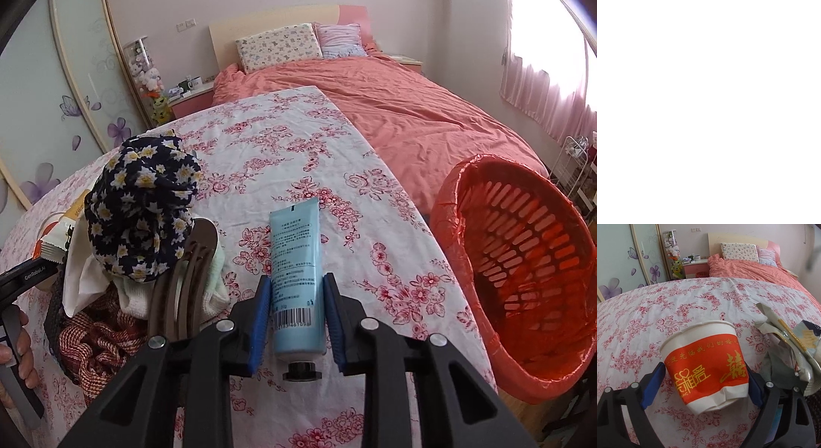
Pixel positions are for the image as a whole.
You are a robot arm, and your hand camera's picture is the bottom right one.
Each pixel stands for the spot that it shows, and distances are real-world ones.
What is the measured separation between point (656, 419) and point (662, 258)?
230.1 cm

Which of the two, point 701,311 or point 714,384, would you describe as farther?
point 701,311

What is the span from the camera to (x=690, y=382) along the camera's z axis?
8.3 cm

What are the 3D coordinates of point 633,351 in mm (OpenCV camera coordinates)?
(-124, 26, 141)

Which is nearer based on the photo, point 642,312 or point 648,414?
point 648,414

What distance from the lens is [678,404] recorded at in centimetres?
9.8

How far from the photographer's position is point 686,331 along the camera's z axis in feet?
0.331

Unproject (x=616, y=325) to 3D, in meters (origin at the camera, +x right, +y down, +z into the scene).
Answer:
(-0.230, -0.028, 0.187)

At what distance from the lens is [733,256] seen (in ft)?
4.518

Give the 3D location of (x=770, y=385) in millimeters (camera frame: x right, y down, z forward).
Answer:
(51, 39, 69)

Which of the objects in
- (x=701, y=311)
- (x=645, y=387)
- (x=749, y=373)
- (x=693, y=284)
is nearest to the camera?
(x=645, y=387)

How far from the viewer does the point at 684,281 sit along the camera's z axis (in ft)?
0.956

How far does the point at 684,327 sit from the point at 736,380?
120 millimetres

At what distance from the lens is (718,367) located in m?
0.085

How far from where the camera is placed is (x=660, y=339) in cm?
15.6

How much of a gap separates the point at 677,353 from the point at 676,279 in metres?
2.191

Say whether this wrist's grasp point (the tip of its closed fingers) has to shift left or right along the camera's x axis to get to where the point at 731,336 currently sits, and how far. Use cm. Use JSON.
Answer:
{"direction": "right", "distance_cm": 3.1}

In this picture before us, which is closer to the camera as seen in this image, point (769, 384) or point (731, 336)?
point (769, 384)

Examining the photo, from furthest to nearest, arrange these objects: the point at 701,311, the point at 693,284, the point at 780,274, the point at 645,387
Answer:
the point at 780,274
the point at 693,284
the point at 701,311
the point at 645,387

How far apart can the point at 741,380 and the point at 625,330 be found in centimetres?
23.1

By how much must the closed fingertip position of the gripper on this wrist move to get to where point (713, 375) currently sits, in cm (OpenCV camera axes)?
(1.2, -0.3, -4.6)

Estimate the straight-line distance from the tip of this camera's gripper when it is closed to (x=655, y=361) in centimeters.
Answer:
6.6

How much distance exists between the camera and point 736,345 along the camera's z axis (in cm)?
10.2

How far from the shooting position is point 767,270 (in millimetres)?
1204

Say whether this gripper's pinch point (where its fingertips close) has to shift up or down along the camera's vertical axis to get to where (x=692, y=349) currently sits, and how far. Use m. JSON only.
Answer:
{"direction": "up", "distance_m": 0.023}

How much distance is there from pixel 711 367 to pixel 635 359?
124 mm

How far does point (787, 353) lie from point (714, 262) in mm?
1595
